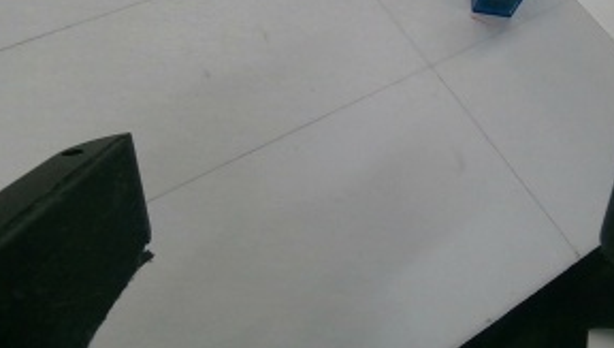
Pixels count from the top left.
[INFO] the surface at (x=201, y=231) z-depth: 176 mm
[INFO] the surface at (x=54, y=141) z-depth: 188 mm
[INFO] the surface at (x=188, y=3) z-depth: 223 mm
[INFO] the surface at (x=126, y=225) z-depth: 85 mm
